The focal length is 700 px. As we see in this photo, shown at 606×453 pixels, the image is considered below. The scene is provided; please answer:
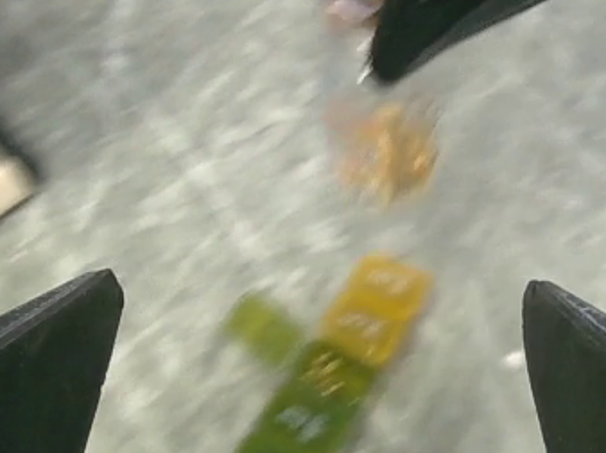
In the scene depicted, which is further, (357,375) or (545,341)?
(357,375)

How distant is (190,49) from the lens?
1.779ft

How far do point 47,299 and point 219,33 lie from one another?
45.5 centimetres

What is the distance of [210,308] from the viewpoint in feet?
1.357

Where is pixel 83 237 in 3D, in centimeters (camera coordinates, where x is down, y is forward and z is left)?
(0.7, 45.0, 13.7)

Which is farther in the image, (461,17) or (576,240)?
(576,240)

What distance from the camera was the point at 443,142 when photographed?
47.1 cm

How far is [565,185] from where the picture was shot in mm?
444

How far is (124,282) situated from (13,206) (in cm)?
10.0

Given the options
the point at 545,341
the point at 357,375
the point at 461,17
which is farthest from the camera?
the point at 357,375

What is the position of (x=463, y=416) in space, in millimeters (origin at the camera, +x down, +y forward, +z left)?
(99, 365, -84)

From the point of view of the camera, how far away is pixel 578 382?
111mm

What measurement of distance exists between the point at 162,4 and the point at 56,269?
9.93 inches

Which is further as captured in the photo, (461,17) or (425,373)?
(425,373)

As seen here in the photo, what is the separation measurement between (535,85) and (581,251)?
0.142 m

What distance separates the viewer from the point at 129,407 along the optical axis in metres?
0.383

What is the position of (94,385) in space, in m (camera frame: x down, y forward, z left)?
(0.031, 0.140, 0.041)

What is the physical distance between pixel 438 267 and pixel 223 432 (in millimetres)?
154

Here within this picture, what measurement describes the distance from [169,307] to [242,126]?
0.145 m

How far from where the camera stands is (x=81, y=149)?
19.37 inches

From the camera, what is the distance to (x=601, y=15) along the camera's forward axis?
53.3 cm

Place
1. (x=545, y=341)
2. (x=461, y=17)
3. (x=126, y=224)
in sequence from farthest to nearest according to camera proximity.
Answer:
1. (x=126, y=224)
2. (x=461, y=17)
3. (x=545, y=341)

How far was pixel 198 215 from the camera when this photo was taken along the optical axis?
1.484 ft
